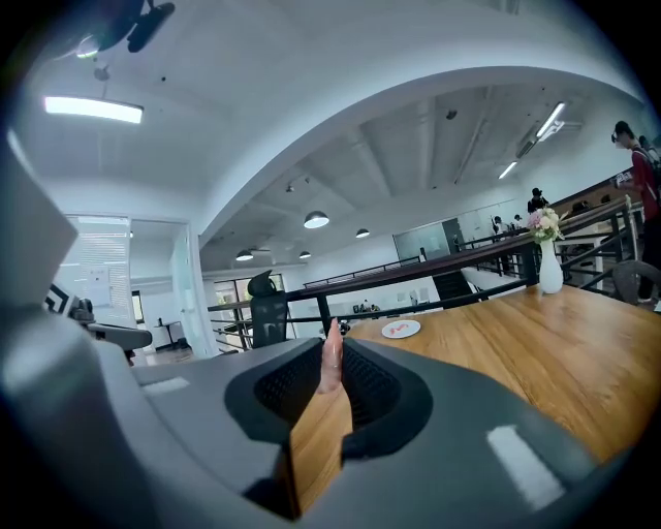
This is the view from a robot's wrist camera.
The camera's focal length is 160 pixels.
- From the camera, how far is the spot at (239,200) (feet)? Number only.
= 5.3
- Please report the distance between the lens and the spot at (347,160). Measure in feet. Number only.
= 11.0
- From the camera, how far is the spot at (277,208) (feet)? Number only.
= 14.9
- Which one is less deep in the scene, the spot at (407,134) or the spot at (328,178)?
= spot at (407,134)
